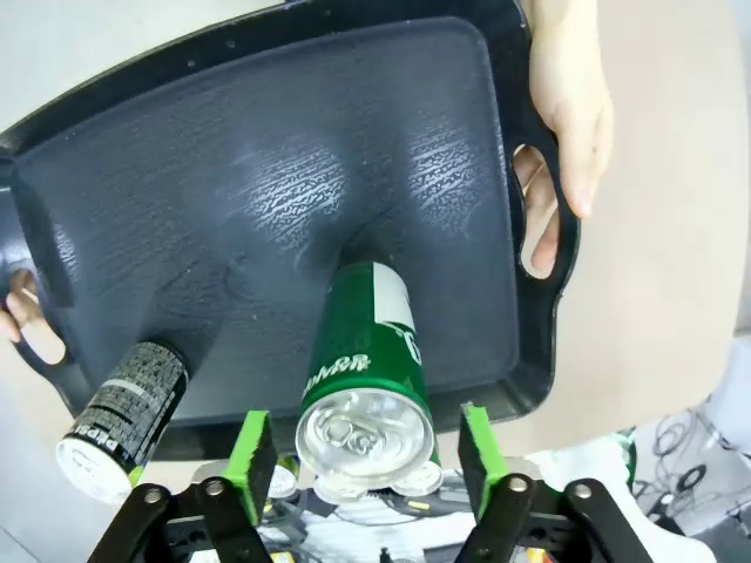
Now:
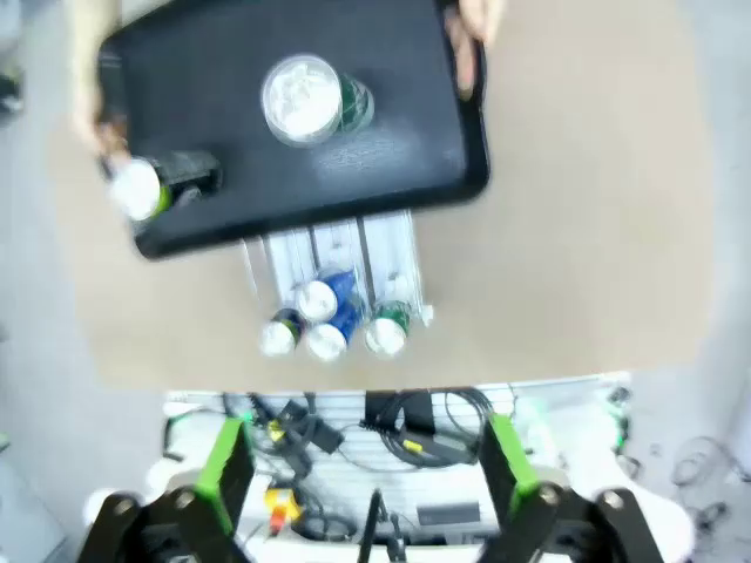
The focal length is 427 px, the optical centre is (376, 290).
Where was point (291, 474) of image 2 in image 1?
[287, 539]
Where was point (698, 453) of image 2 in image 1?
[678, 424]
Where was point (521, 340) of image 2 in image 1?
[545, 415]
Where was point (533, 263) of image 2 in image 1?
[563, 336]
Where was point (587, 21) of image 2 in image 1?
[635, 34]
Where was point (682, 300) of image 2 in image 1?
[708, 348]
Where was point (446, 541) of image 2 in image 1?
out of view
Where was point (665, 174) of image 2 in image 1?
[707, 219]
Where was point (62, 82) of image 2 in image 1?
out of view
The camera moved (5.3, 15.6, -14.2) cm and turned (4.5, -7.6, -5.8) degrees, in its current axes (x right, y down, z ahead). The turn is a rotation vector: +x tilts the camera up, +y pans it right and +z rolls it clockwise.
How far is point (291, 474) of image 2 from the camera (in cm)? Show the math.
In image 1: (287, 539)
Lens distortion: too large to triangulate
Estimated depth ≈ 93.8 cm
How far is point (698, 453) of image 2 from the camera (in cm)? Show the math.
In image 1: (678, 424)
Lens distortion: too large to triangulate
Estimated depth ≈ 158.4 cm
